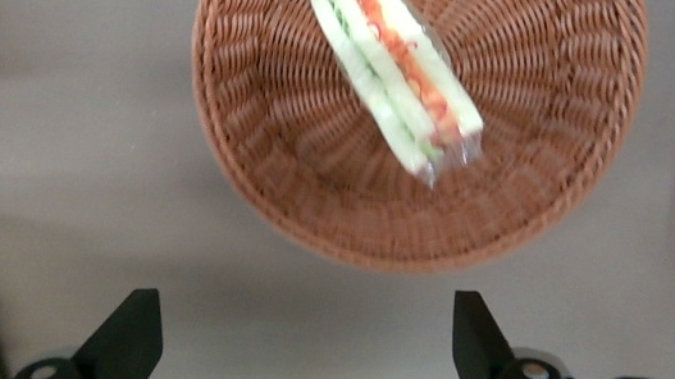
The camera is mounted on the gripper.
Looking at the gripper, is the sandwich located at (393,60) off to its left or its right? Right
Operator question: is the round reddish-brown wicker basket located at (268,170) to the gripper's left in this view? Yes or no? Yes
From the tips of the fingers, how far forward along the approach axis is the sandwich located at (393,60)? Roughly 12.8 cm
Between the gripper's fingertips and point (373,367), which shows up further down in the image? Point (373,367)
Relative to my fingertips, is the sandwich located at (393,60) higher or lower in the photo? Higher
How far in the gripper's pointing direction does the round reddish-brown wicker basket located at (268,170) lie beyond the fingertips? Roughly 20.6 cm
